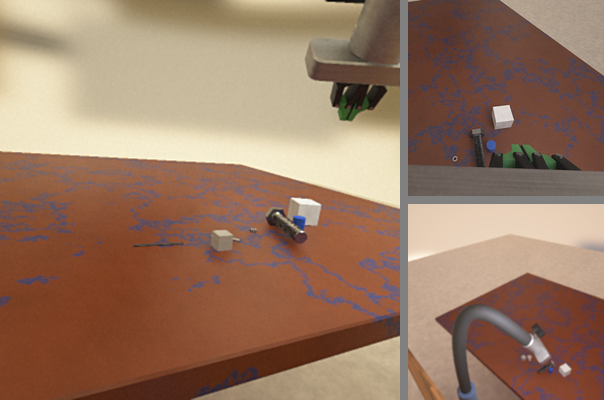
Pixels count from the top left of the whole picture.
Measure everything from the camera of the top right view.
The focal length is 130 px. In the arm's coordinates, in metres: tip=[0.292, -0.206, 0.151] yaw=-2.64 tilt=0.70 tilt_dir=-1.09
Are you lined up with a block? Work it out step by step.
Block: at (502, 117)
Spot straight below the gripper: (499, 177)
Gap right in the image ≈ 0.007 m
Gap up in the image ≈ 0.114 m
Image right, in the arm's axes = (cos(yaw), sin(yaw)) = (cos(-2.64), sin(-2.64)) = (-0.877, -0.481)
Image up, in the arm's axes = (-sin(yaw), cos(yaw)) = (0.481, -0.877)
Move = gap right * image right + gap up * image up = 0.007 * (-0.877, -0.481) + 0.114 * (0.481, -0.877) = (0.049, -0.103) m
New position = tip + move = (0.292, -0.206) + (0.049, -0.103) = (0.341, -0.309) m
Length of the move = sqrt(0.049^2 + (-0.103)^2) = 0.114 m
Lined up (within 0.02 m)? 0.114 >= 0.02, so no
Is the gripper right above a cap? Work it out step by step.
Cap: at (490, 146)
Spot straight below the gripper: (499, 177)
Gap right in the image ≈ -0.018 m
Gap up in the image ≈ 0.052 m
Image right, in the arm's axes = (cos(yaw), sin(yaw)) = (cos(-2.64), sin(-2.64)) = (-0.877, -0.481)
Image up, in the arm's axes = (-sin(yaw), cos(yaw)) = (0.481, -0.877)
Move = gap right * image right + gap up * image up = -0.018 * (-0.877, -0.481) + 0.052 * (0.481, -0.877) = (0.041, -0.037) m
New position = tip + move = (0.292, -0.206) + (0.041, -0.037) = (0.333, -0.243) m
Length of the move = sqrt(0.041^2 + (-0.037)^2) = 0.055 m
Lined up (within 0.02 m)? 0.055 >= 0.02, so no
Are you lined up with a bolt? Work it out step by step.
Bolt: at (478, 146)
Spot straight below the gripper: (499, 177)
Gap right in the image ≈ -0.044 m
Gap up in the image ≈ 0.053 m
Image right, in the arm's axes = (cos(yaw), sin(yaw)) = (cos(-2.64), sin(-2.64)) = (-0.877, -0.481)
Image up, in the arm's axes = (-sin(yaw), cos(yaw)) = (0.481, -0.877)
Move = gap right * image right + gap up * image up = -0.044 * (-0.877, -0.481) + 0.053 * (0.481, -0.877) = (0.064, -0.025) m
New position = tip + move = (0.292, -0.206) + (0.064, -0.025) = (0.356, -0.231) m
Length of the move = sqrt(0.064^2 + (-0.025)^2) = 0.069 m
Lined up (within 0.02 m)? 0.069 >= 0.02, so no
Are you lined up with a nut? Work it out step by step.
Nut: at (453, 158)
Spot straight below the gripper: (499, 177)
Gap right in the image ≈ -0.096 m
Gap up in the image ≈ 0.030 m
Image right, in the arm's axes = (cos(yaw), sin(yaw)) = (cos(-2.64), sin(-2.64)) = (-0.877, -0.481)
Image up, in the arm's axes = (-sin(yaw), cos(yaw)) = (0.481, -0.877)
Move = gap right * image right + gap up * image up = -0.096 * (-0.877, -0.481) + 0.030 * (0.481, -0.877) = (0.099, 0.020) m
New position = tip + move = (0.292, -0.206) + (0.099, 0.020) = (0.391, -0.186) m
Length of the move = sqrt(0.099^2 + 0.020^2) = 0.101 m
Lined up (within 0.02 m)? 0.101 >= 0.02, so no
